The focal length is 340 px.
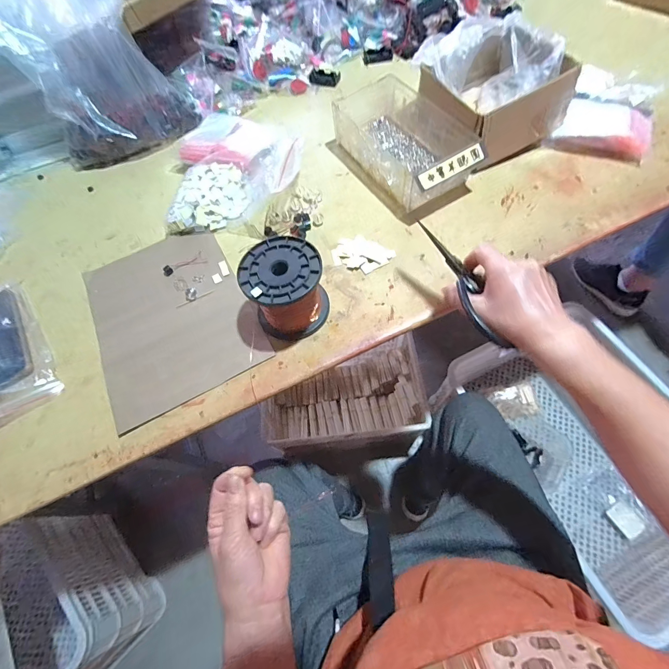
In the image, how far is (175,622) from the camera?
0.939 meters

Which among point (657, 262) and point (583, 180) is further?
point (657, 262)

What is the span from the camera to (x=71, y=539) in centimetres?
85.7

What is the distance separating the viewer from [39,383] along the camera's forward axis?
1.448 feet

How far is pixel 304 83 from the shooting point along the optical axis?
27.68 inches

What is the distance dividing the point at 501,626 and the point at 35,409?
570mm

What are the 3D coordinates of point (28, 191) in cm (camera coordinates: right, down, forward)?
(-57.5, -26.9, 63.1)

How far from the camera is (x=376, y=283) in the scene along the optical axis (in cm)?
47.2

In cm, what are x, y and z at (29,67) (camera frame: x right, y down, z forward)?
(-49.0, -42.9, 54.0)

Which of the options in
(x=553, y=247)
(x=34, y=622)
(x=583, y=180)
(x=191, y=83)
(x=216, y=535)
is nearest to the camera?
(x=216, y=535)

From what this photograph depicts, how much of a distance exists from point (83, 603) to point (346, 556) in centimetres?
64.4

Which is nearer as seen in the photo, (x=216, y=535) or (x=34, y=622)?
(x=216, y=535)

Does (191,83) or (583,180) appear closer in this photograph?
(583,180)

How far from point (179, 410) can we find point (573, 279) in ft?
4.811

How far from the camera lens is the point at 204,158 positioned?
1.851ft

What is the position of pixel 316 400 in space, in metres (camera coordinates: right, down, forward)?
(-0.054, 0.196, 1.001)

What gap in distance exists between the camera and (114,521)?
983 mm

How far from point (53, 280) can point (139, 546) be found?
86.6 centimetres

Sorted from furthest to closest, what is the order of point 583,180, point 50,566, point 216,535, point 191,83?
point 50,566
point 191,83
point 583,180
point 216,535

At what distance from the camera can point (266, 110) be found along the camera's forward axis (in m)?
0.676

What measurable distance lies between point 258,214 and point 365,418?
2.086 ft

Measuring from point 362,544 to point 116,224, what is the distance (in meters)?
0.659

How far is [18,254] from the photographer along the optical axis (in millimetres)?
555
